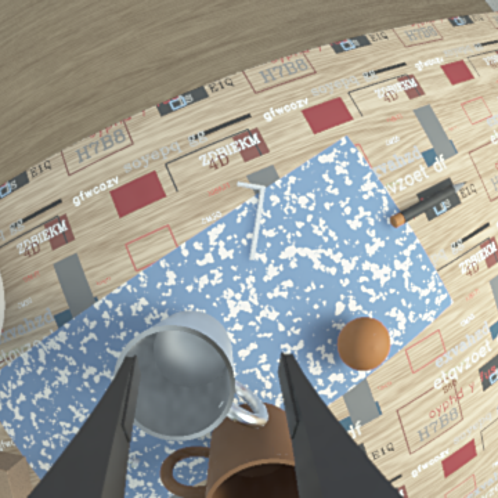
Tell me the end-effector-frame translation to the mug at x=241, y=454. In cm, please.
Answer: 2.2 cm to the right, 13.8 cm down and 4.1 cm forward in the gripper frame.
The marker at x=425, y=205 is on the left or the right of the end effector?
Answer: Easy: right.
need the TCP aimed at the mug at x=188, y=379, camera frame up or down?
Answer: Down, as the camera sees it.
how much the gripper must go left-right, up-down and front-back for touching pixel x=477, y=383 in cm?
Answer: It needs 29.3 cm to the right, 19.2 cm down and 10.6 cm forward.
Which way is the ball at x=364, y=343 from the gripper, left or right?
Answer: Right, judging by the image.
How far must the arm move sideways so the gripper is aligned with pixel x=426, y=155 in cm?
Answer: Looks like 23.1 cm to the right.
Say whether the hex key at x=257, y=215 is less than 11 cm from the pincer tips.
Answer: no
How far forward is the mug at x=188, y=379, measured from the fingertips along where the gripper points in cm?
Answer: Around 13.5 cm forward.
